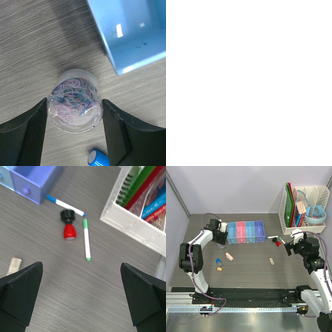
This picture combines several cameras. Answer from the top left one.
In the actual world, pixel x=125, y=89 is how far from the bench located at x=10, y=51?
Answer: Roughly 6.6 inches in a straight line.
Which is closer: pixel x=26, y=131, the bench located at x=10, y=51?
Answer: Pixel x=26, y=131 is in front.
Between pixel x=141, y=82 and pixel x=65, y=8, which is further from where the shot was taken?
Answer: Pixel x=141, y=82, I'd say.
